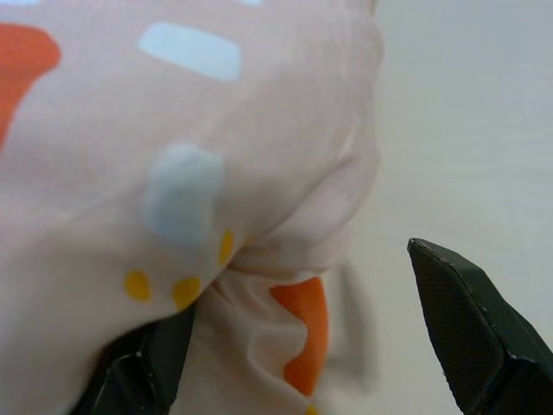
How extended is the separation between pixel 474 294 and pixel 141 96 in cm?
7.8

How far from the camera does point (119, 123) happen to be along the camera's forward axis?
60 mm

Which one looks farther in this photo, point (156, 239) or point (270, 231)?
point (270, 231)

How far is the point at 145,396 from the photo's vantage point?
69 mm

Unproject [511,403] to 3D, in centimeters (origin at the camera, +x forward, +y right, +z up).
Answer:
(6.6, 4.4, -3.8)

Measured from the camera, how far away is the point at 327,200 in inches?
3.67

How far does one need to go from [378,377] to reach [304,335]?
7.1cm

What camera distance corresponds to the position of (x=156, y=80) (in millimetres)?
63

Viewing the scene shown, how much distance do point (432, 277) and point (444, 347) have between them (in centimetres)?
1.7

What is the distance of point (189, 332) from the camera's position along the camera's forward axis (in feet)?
0.27

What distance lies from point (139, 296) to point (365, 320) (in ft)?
0.46

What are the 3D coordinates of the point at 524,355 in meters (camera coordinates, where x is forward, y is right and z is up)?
(0.063, 0.044, -0.027)

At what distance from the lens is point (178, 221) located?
61mm

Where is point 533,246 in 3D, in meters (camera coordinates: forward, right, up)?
(0.194, 0.142, -0.024)

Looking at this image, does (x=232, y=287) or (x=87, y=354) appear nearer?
(x=87, y=354)

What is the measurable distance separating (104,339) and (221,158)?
39mm

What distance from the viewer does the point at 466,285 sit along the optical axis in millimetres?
78

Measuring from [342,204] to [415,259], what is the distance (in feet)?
0.09

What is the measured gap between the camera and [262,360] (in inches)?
3.91

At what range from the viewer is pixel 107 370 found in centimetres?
6.1

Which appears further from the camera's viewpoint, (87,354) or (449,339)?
(449,339)
